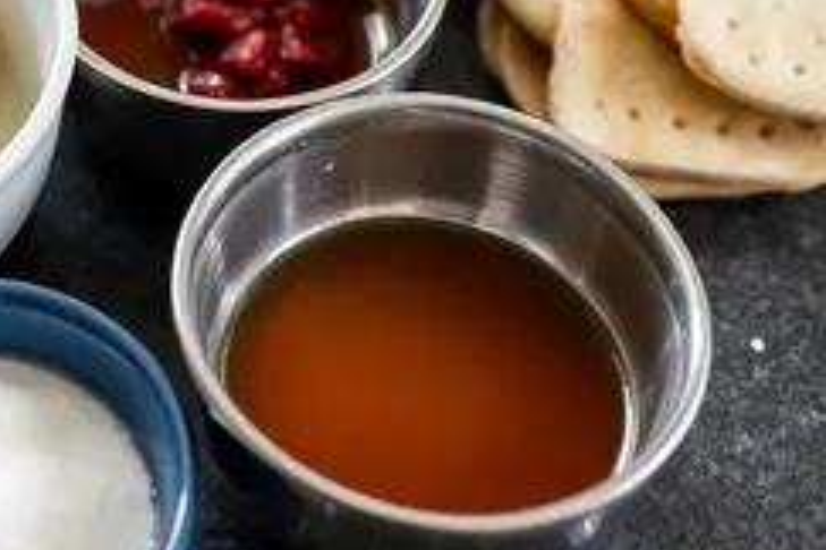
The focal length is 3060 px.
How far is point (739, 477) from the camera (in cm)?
74.3
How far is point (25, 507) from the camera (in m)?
0.688
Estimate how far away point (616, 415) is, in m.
0.723
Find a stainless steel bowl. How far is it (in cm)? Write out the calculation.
Location: (480, 198)
Endpoints: (215, 178), (671, 456)
Size in the image = sqrt((671 - 215)^2 + (456 - 178)^2) = 534 px
Actual size: about 12.9 cm
Depth = focal length * actual size / size in the image = 3060 * 12.9 / 534 = 73.9 cm
